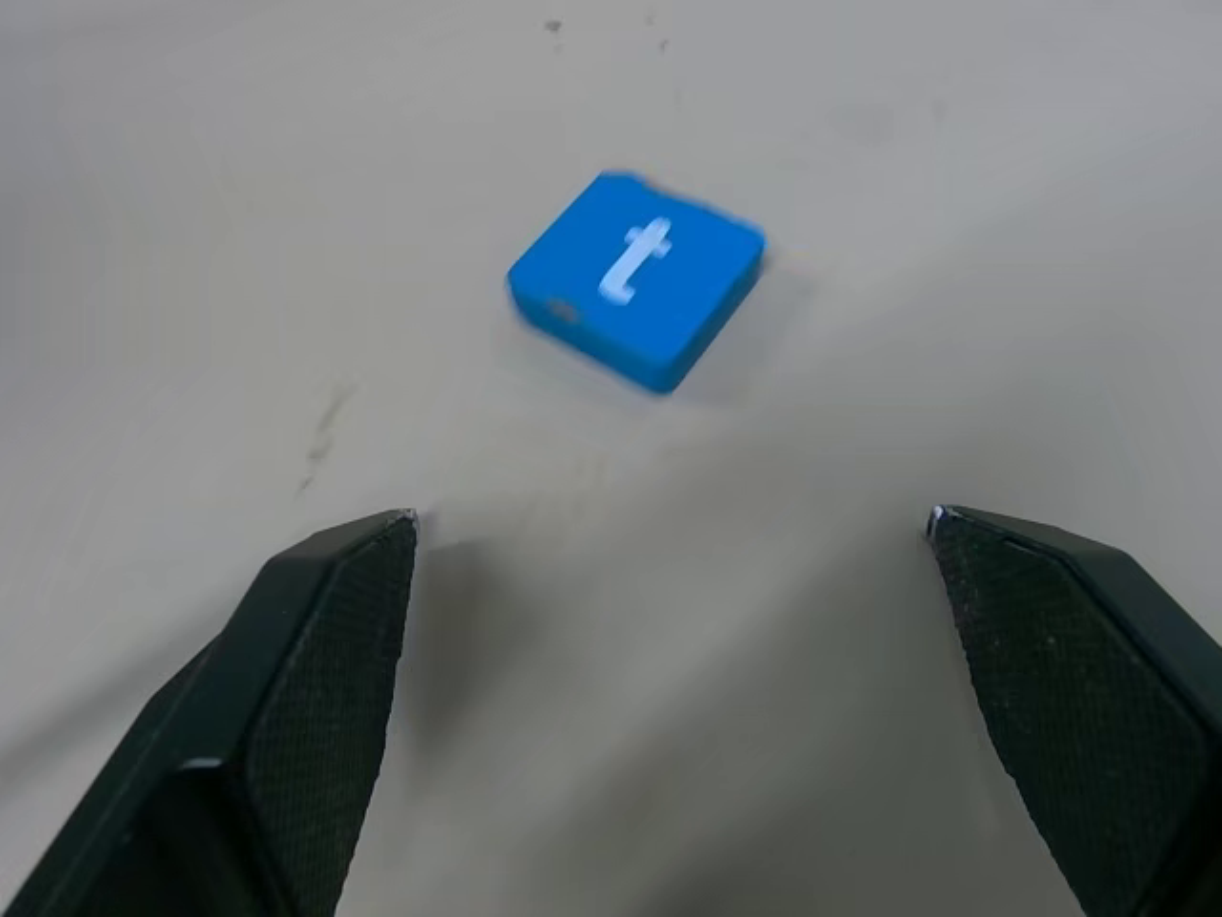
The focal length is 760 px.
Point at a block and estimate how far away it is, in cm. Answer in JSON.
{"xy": [638, 272], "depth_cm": 11.3}
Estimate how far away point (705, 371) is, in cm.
12.1
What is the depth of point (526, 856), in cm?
8.8
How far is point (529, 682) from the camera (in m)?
0.097
